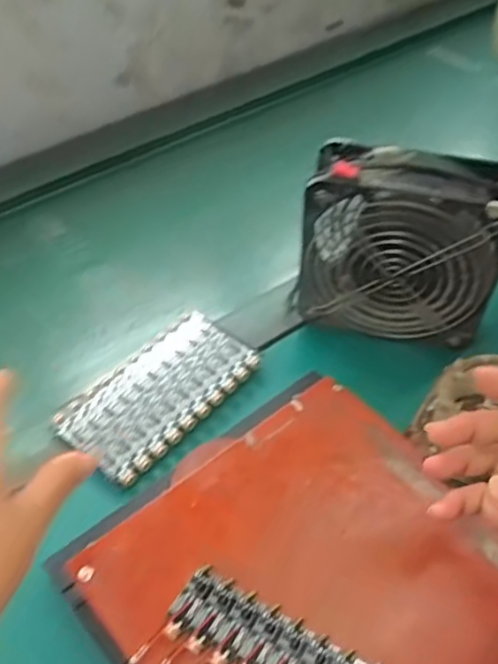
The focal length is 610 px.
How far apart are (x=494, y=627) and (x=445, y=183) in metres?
0.290

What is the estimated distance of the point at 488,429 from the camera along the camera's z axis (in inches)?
12.53

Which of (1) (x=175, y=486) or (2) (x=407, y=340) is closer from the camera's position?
(1) (x=175, y=486)

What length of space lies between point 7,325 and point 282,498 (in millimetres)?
357

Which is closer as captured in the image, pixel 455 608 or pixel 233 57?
pixel 455 608

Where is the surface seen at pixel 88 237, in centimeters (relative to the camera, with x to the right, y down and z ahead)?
(-17.0, -9.7, 66.7)

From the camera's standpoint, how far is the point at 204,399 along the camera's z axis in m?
0.488

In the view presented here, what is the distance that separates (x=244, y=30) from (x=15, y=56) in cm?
36.0

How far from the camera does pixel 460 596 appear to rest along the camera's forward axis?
13.94 inches

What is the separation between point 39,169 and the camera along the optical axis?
0.751 meters

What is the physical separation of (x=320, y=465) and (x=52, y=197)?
0.469m

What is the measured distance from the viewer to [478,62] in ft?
2.998

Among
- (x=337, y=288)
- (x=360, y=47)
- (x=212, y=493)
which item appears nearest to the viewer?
(x=212, y=493)

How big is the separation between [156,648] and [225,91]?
71.0 centimetres

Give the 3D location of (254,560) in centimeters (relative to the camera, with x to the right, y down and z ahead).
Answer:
(0.4, 14.2, 36.3)

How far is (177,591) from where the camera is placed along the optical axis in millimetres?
348

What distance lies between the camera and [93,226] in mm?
675

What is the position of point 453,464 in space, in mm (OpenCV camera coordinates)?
(112, 73, 328)

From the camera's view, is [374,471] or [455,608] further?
[374,471]

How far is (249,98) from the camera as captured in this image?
82.6 cm

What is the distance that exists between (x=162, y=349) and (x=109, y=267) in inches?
6.90

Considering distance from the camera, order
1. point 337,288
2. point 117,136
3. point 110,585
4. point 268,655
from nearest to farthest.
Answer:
point 268,655 < point 110,585 < point 337,288 < point 117,136

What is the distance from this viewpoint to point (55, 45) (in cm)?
73.4
